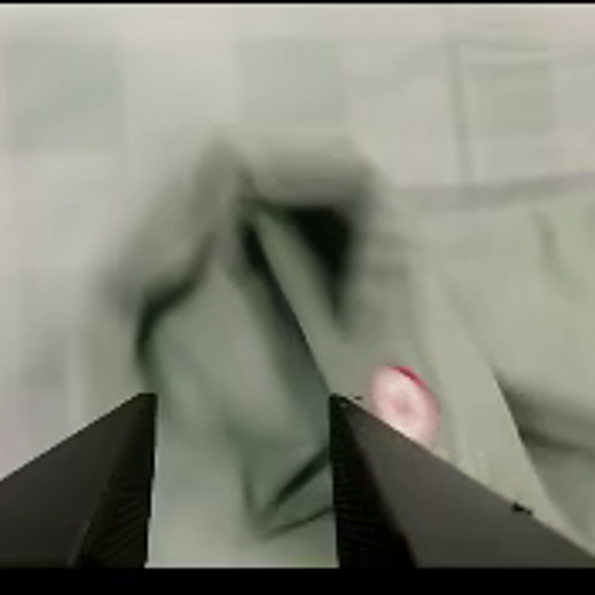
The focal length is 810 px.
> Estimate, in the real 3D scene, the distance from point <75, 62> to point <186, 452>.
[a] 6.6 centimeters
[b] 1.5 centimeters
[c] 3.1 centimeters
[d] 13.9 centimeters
d
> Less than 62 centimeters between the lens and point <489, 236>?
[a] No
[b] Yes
b
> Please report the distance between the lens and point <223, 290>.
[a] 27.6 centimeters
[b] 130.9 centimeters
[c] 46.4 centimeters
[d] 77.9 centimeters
a
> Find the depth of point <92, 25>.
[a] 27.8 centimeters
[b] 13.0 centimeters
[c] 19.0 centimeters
a
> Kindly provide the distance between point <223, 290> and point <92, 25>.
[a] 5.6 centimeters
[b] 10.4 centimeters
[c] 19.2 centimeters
b
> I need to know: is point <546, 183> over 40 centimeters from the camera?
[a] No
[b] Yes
a
